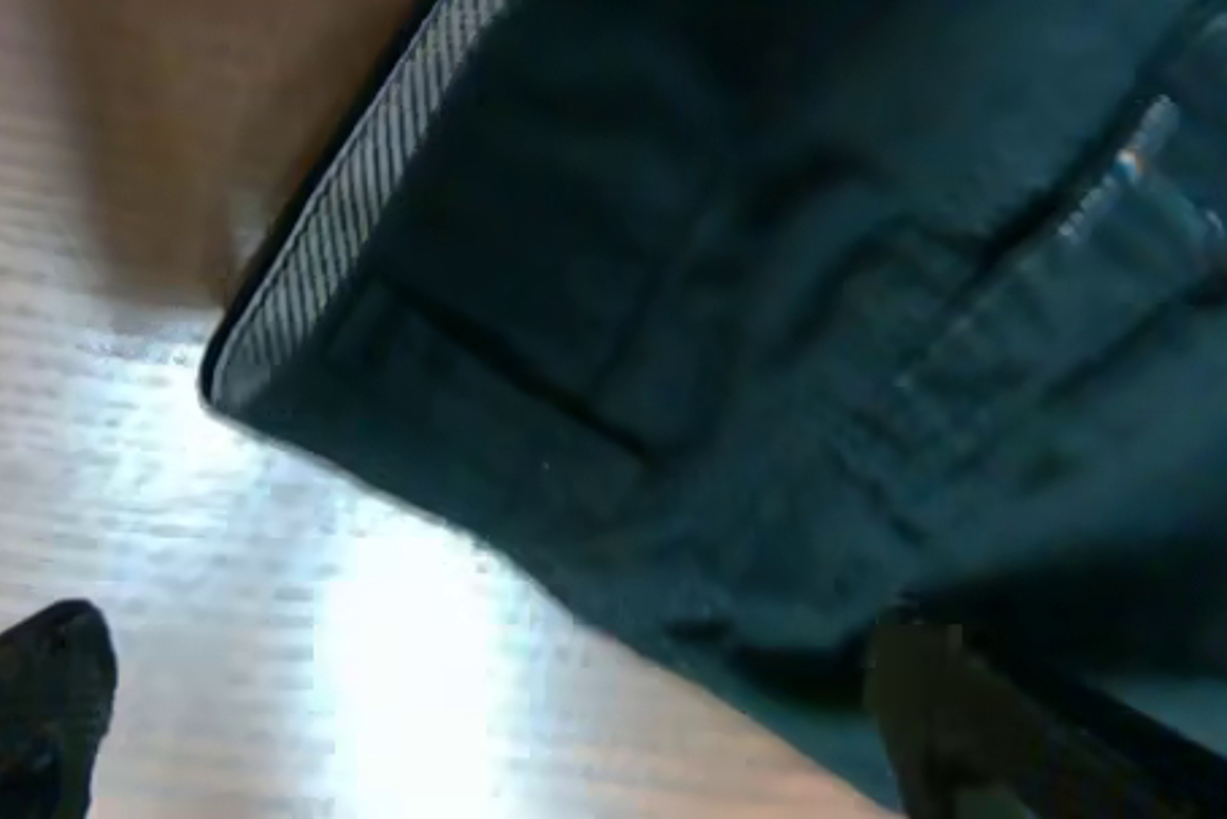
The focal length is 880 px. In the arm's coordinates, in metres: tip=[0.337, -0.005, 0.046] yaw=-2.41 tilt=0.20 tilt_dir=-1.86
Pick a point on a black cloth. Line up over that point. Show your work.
Black cloth: pixel (839, 323)
Where the gripper would land: (431, 424)
Gap right in the image ≈ 0.072 m
Gap up in the image ≈ 0.015 m
Image right, in the arm's axes = (cos(yaw), sin(yaw)) = (cos(-2.41), sin(-2.41)) = (-0.744, -0.668)
Image up, in the arm's axes = (-sin(yaw), cos(yaw)) = (0.668, -0.744)
Move = gap right × image right + gap up × image up = 0.072 × (-0.744, -0.668) + 0.015 × (0.668, -0.744) = (-0.044, -0.059) m
New position = tip + move = (0.337, -0.005) + (-0.044, -0.059) = (0.293, -0.064) m
Length of the move = √((-0.044)² + (-0.059)²) = 0.074 m
Lined up before the move (within 0.02 m)? 0.074 ≥ 0.02, so no
